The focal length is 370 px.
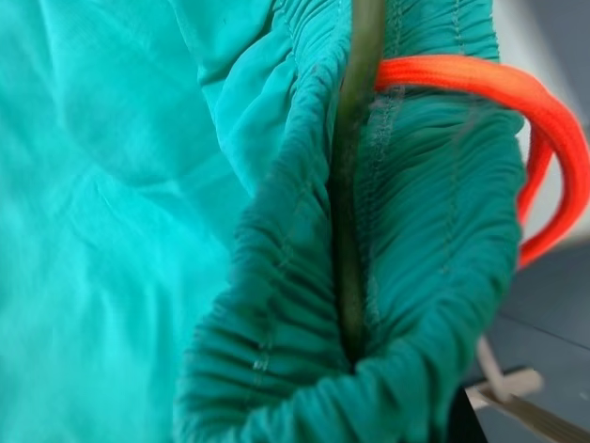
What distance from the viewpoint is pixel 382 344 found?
69 millimetres

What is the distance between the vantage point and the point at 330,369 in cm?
7.1

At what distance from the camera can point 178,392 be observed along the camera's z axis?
0.066 metres

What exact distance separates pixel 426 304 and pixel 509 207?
2.6 cm

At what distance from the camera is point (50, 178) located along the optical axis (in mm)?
160

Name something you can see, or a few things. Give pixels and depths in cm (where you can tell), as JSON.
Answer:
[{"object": "thin wire hanger", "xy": [354, 135]}, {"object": "orange drawstring", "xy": [548, 116], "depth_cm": 8.0}]

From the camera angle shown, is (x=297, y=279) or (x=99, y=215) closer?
(x=297, y=279)

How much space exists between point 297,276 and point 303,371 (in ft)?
0.057

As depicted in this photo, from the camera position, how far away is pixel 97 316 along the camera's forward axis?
0.504 ft

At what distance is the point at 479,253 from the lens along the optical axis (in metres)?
0.068

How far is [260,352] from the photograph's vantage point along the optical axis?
2.64 inches

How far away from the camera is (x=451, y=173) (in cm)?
7.7

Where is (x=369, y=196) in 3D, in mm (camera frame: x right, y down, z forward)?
(16, -6, 81)

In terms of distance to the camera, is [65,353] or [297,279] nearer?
[297,279]

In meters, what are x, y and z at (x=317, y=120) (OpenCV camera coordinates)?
(0.005, -0.021, 0.077)

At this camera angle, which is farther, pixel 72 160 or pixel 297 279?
pixel 72 160

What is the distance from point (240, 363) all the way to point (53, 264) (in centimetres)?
13.5

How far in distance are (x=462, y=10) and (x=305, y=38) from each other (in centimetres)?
3.9
